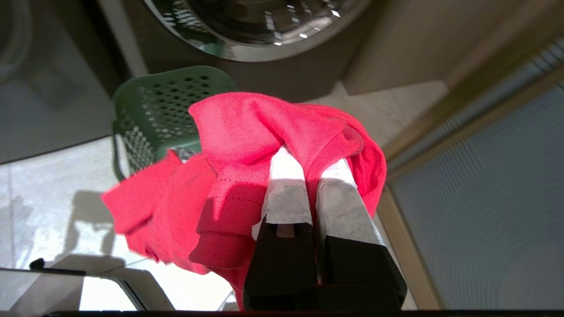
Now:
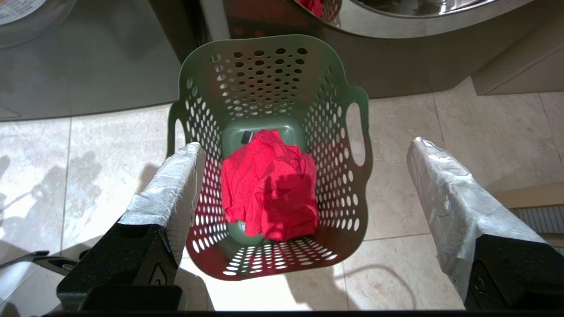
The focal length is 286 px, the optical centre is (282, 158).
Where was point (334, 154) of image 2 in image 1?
hidden
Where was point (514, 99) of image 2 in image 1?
[374, 95]
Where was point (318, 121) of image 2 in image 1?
hidden
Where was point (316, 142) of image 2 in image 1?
hidden
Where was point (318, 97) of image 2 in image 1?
hidden
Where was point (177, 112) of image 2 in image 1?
[115, 128]
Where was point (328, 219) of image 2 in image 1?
hidden
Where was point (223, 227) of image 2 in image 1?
hidden
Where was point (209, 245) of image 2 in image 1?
hidden
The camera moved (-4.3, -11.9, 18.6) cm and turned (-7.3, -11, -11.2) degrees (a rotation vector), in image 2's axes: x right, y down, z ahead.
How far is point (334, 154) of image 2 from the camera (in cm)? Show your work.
Match in image 1: hidden, so can't triangulate
Depth ≈ 53.0 cm
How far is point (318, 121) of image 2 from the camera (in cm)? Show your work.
Match in image 1: hidden, so can't triangulate
Depth ≈ 60.5 cm
